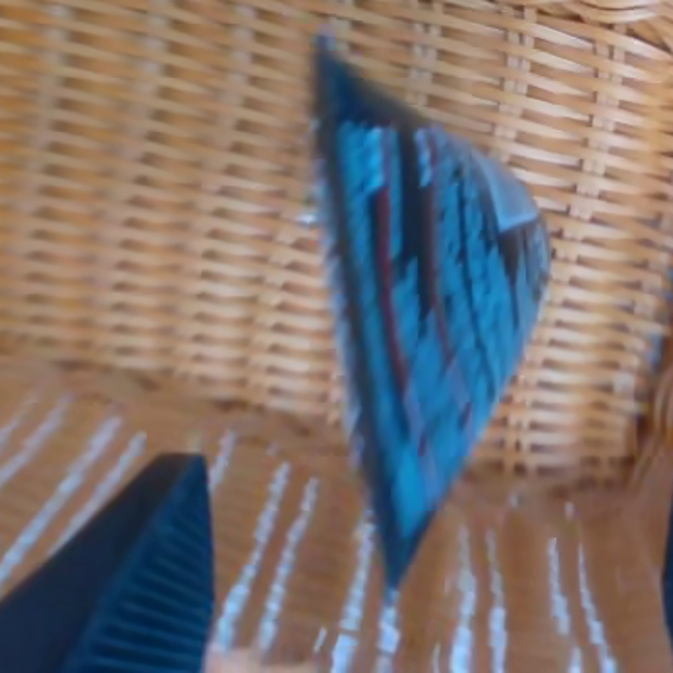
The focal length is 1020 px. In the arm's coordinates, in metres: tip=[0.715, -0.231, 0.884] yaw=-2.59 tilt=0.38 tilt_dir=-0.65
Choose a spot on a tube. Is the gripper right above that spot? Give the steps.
Tube: at (428, 317)
Going straight down, the gripper lands at: (486, 440)
Error right in the image ≈ -0.009 m
Error up in the image ≈ 0.022 m
Image right, in the arm's axes = (cos(yaw), sin(yaw)) = (cos(-2.59), sin(-2.59)) = (-0.852, -0.524)
Image up, in the arm's axes = (-sin(yaw), cos(yaw)) = (0.524, -0.852)
Move = error right × image right + error up × image up = -0.009 × (-0.852, -0.524) + 0.022 × (0.524, -0.852) = (0.019, -0.014) m
Target = tip + move = (0.715, -0.231) + (0.019, -0.014) = (0.734, -0.245) m
Distance to move = √(0.019² + (-0.014)²) = 0.024 m
Lined up (within 0.02 m)? 0.024 ≥ 0.02, so no
